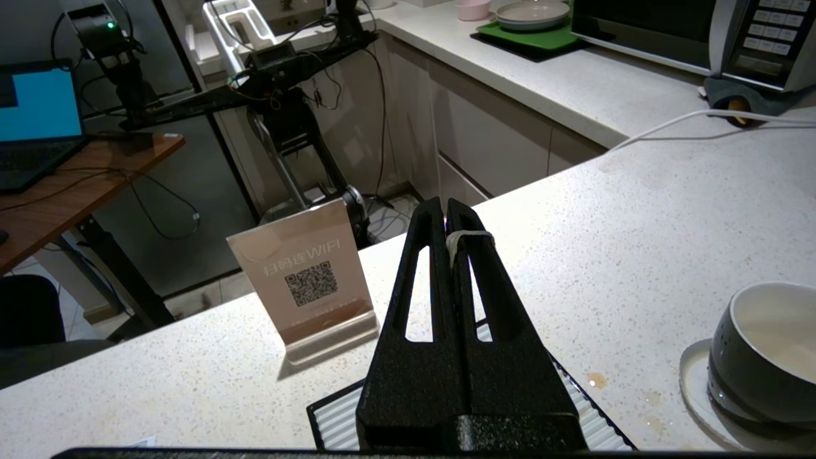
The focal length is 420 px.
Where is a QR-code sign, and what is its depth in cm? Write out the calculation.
Location: (313, 282)
Edge pixels: (290, 292), (333, 276)
Apparent size = sqrt((333 - 290)**2 + (292 - 276)**2) = 46 px
Actual size ~ 4.4 cm
Distance from the camera = focal length * actual size / apparent size = 420 * 4.4 / 46 = 40.2 cm
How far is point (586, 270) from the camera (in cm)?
47.4
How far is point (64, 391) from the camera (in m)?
0.441
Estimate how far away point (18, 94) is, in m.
1.039
